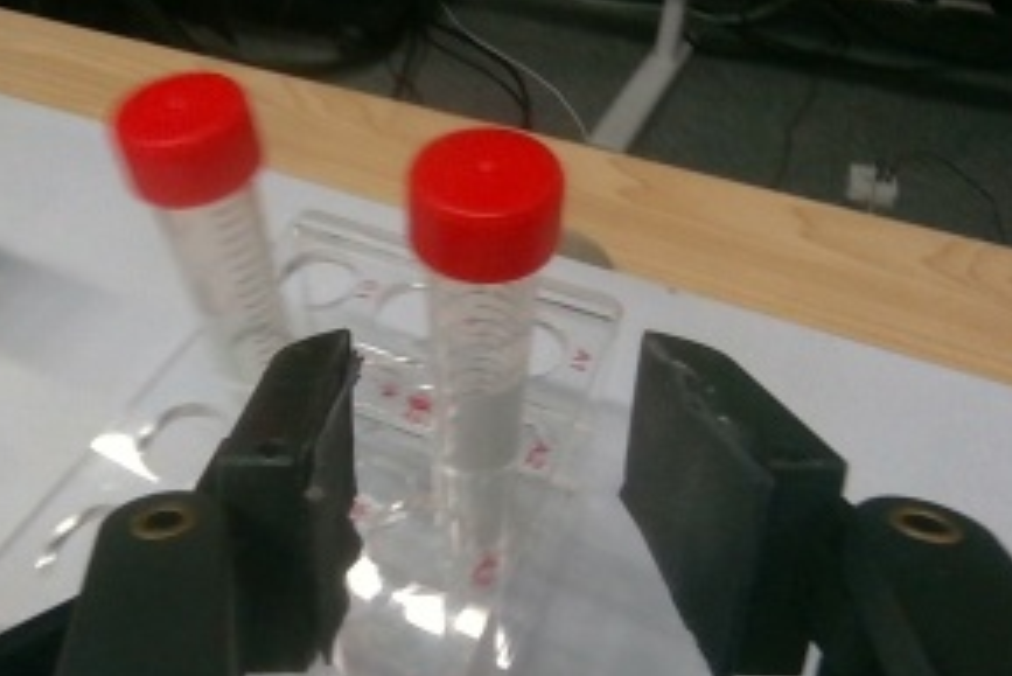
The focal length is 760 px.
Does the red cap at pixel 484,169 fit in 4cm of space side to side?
yes
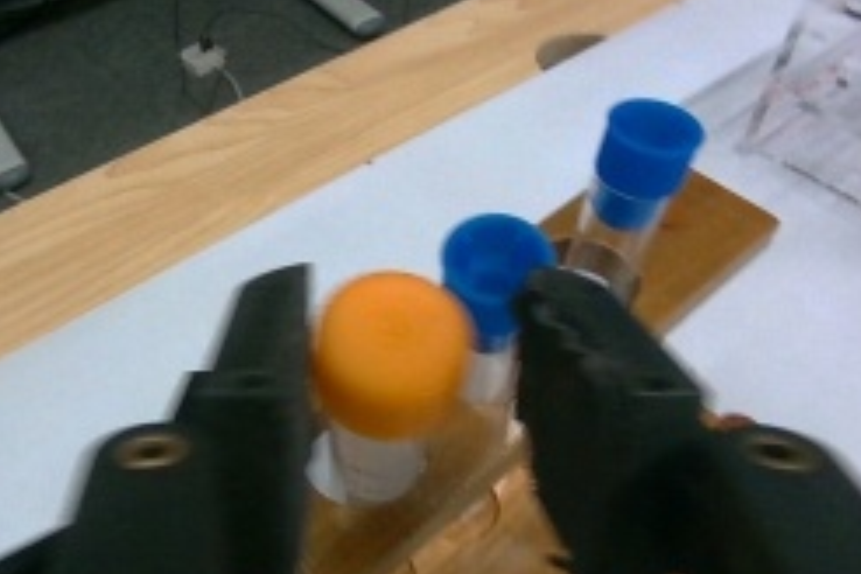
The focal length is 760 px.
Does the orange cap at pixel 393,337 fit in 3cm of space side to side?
yes
